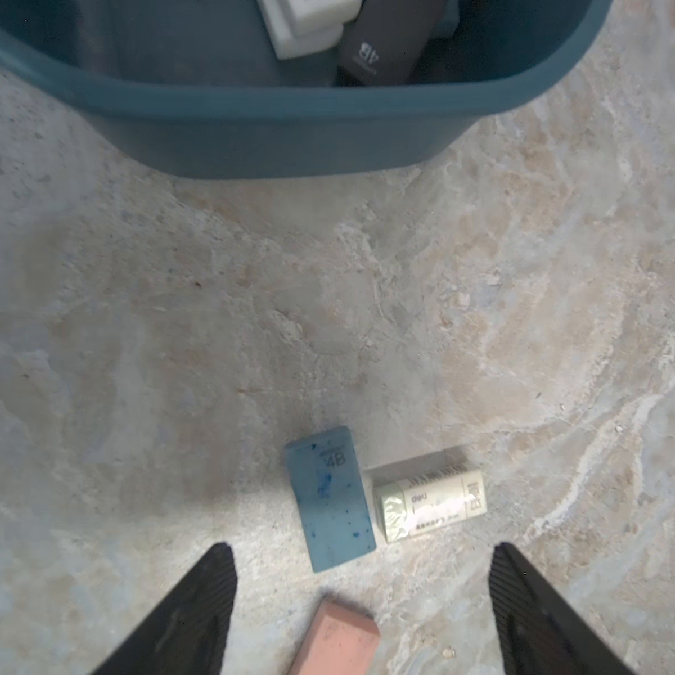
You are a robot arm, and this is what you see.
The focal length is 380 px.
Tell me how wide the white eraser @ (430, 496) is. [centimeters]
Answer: 1.9 cm.
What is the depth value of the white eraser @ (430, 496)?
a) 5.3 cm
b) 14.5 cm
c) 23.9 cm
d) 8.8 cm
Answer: b
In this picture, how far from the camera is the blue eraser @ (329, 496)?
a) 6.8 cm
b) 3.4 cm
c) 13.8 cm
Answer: c
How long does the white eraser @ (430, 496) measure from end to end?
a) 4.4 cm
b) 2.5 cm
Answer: a
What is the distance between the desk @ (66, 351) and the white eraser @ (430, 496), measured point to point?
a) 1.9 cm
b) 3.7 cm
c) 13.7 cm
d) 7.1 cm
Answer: c
